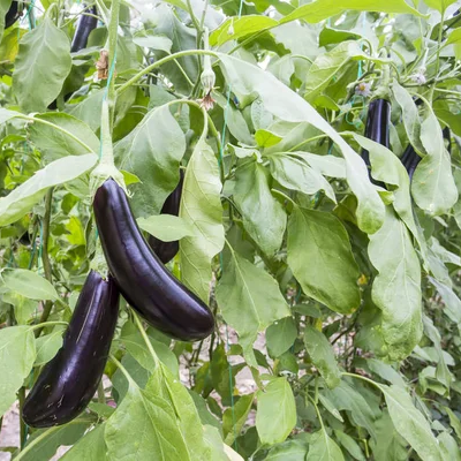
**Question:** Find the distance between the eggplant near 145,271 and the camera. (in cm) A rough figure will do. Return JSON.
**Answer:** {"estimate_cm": 60}

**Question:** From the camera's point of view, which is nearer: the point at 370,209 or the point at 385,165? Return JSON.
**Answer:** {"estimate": "point at 370,209"}

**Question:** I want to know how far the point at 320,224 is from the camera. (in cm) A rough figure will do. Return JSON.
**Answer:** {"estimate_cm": 91}

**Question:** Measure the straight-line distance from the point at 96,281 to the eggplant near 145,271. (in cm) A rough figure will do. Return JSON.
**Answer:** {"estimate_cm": 9}

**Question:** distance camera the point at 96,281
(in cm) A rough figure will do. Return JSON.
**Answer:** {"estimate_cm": 66}

